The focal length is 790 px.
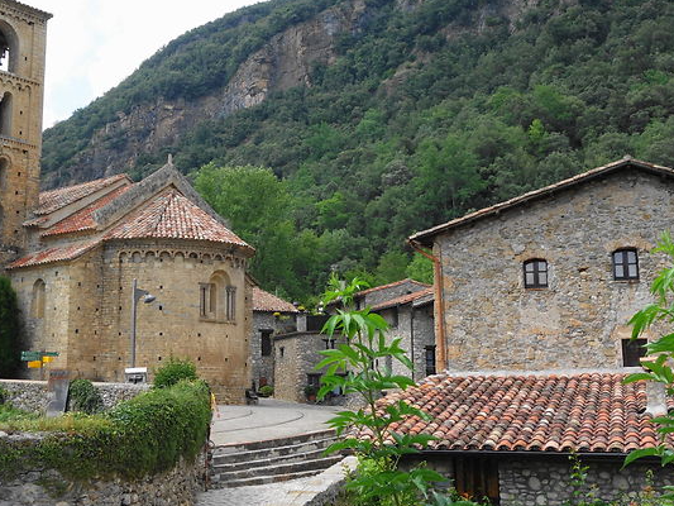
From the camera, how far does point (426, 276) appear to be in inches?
2038

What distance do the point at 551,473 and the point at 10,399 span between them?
17.2 meters

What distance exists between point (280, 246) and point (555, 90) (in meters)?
31.3

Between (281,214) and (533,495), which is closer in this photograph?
(533,495)

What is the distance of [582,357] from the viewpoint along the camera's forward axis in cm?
1756

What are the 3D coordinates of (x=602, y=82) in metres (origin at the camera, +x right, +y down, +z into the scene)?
(23.41, -15.09, 70.70)

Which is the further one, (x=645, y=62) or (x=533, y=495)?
(x=645, y=62)

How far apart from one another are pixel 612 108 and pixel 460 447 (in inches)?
2274

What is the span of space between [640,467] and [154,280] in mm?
20982

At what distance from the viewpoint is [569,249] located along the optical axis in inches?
703

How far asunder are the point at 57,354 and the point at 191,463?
693 inches

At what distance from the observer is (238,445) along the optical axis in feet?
60.1

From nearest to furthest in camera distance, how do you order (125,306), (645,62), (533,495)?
(533,495) → (125,306) → (645,62)

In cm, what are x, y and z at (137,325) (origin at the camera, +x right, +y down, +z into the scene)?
(-746, 270, 2907)

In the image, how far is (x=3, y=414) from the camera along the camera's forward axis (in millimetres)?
17863

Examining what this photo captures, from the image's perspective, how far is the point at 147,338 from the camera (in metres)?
29.0

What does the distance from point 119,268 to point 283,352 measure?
13232mm

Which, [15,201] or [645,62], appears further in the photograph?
[645,62]

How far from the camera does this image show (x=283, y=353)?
40904 mm

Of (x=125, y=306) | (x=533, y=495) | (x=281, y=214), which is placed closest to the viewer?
(x=533, y=495)

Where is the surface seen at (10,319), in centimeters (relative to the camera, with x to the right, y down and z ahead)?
(-1374, 279, 3252)

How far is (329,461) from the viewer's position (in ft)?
59.6

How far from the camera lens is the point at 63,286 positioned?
30.4m
